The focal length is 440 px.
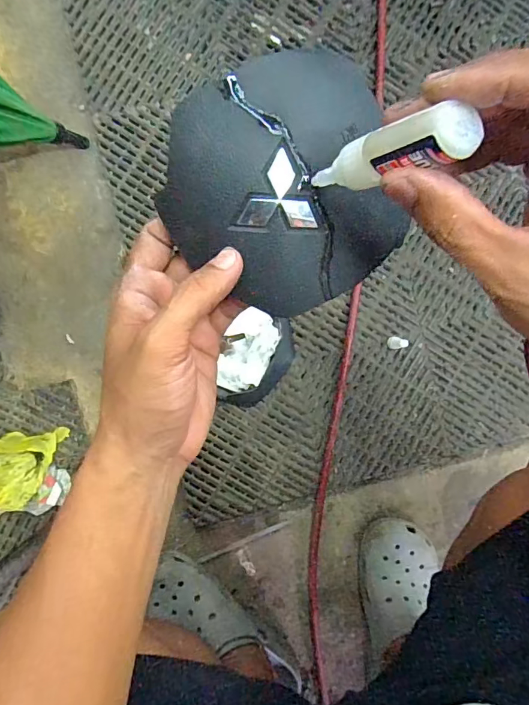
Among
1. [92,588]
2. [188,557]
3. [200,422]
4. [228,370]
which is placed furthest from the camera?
[188,557]

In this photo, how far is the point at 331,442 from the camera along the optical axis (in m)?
0.662

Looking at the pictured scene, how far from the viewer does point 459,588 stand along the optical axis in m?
0.409

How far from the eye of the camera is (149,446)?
0.757ft

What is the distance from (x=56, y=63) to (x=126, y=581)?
711 millimetres

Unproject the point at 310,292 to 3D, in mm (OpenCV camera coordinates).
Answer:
(27, -35, 259)

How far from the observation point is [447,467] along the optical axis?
692 millimetres

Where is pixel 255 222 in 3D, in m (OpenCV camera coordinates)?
(-0.005, -0.070, 0.237)

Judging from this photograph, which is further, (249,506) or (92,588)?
(249,506)

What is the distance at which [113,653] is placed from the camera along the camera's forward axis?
0.227 m

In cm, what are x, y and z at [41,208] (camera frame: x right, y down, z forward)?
(-32.4, -21.0, 64.1)

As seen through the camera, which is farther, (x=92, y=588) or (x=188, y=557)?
(x=188, y=557)

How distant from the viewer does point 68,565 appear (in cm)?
22.3

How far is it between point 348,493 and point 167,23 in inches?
29.18

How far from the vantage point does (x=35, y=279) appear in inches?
25.31

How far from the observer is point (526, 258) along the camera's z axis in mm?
169

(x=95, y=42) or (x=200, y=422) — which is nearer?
(x=200, y=422)

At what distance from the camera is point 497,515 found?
1.391 feet

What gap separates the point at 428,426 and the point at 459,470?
9.3 cm

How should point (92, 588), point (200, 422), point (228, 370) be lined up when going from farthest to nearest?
1. point (228, 370)
2. point (200, 422)
3. point (92, 588)

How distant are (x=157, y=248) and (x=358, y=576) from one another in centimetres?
62.4

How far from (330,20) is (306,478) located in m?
0.683

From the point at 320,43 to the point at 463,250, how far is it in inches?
25.05
